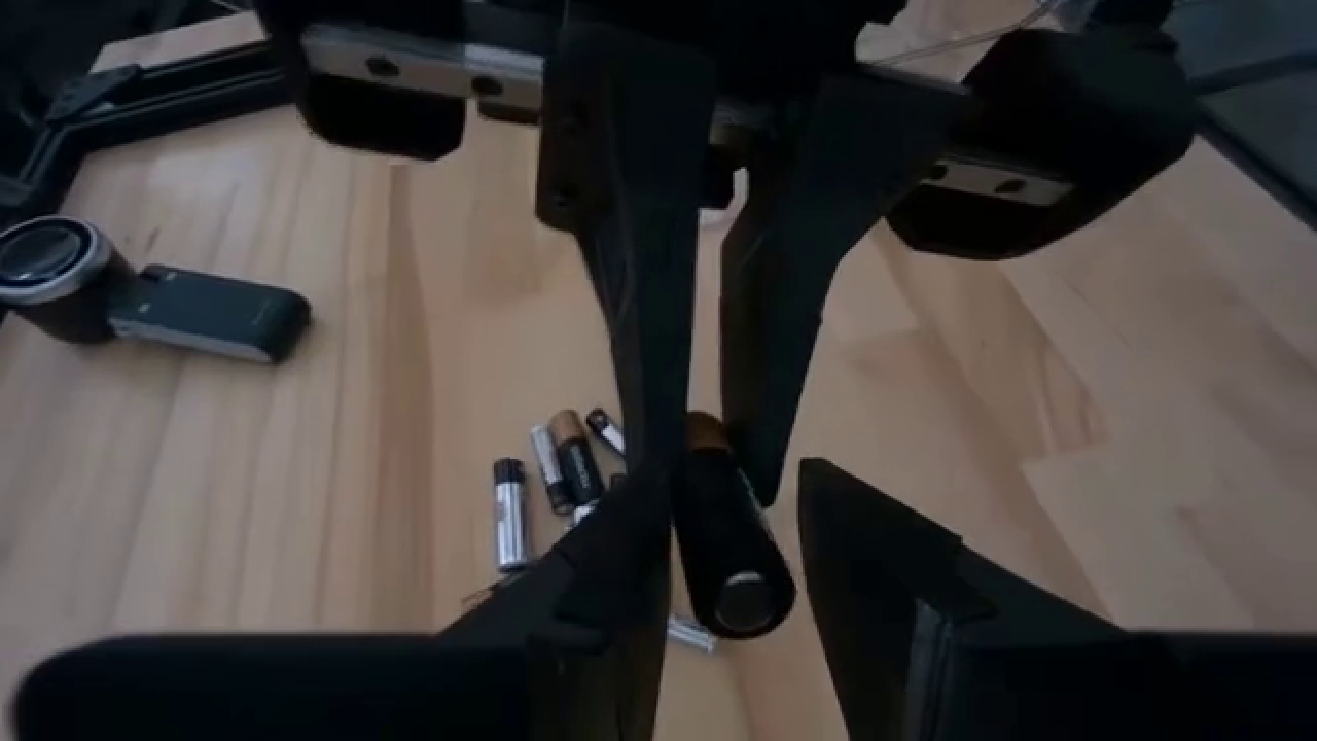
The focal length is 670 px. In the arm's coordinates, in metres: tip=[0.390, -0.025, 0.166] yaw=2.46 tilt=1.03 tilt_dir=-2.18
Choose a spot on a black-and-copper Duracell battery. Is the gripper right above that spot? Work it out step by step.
Black-and-copper Duracell battery: pixel (737, 577)
Spot straight below the gripper: (724, 492)
Offset right in the picture ≈ 0.002 m
Offset up in the picture ≈ -0.022 m
Picture right, in the arm's axes = (cos(yaw), sin(yaw)) = (cos(2.46), sin(2.46)) = (-0.777, 0.630)
Picture up, in the arm's axes = (-sin(yaw), cos(yaw)) = (-0.630, -0.777)
Move = offset right × picture right + offset up × picture up = 0.002 × (-0.777, 0.630) + (-0.022) × (-0.630, -0.777) = (0.012, 0.018) m
Goal = tip + move = (0.390, -0.025) + (0.012, 0.018) = (0.402, -0.007) m
Length of the move = √(0.012² + 0.018²) = 0.022 m
Lined up (within 0.02 m)? 0.022 ≥ 0.02, so no
